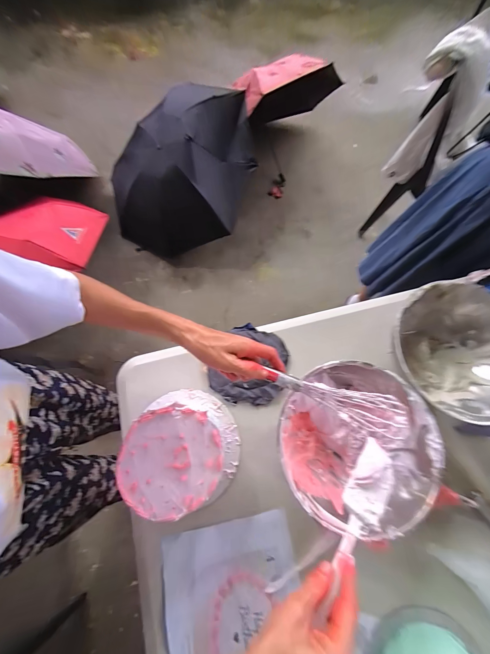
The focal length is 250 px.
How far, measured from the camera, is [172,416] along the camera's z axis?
0.385 m

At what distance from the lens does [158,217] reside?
4.789ft

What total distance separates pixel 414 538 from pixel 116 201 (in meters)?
1.803

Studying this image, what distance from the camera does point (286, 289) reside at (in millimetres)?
1307

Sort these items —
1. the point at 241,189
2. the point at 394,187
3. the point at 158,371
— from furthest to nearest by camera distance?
the point at 241,189 → the point at 394,187 → the point at 158,371

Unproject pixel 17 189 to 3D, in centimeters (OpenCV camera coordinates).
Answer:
(-100.8, -61.2, 111.7)

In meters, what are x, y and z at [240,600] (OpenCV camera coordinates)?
(-0.007, 0.416, 0.383)

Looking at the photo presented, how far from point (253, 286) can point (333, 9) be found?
199.7cm

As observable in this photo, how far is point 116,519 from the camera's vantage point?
0.993 meters

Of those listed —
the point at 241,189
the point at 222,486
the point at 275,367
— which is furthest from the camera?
the point at 241,189

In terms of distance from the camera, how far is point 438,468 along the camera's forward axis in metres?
0.368

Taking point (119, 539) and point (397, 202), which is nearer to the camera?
point (119, 539)

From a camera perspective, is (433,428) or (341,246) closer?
(433,428)

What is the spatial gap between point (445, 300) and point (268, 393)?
0.391 m

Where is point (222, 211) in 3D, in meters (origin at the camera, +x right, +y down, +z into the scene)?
(-0.125, -0.633, 1.376)

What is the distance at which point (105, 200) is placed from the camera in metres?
1.382

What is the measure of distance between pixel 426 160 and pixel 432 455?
3.563ft

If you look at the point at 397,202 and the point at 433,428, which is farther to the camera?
the point at 397,202

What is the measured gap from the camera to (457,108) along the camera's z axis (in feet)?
2.666

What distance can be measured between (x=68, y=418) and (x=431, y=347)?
754 mm

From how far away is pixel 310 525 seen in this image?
0.405 metres

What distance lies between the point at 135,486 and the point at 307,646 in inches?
10.09

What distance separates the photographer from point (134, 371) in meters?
0.481
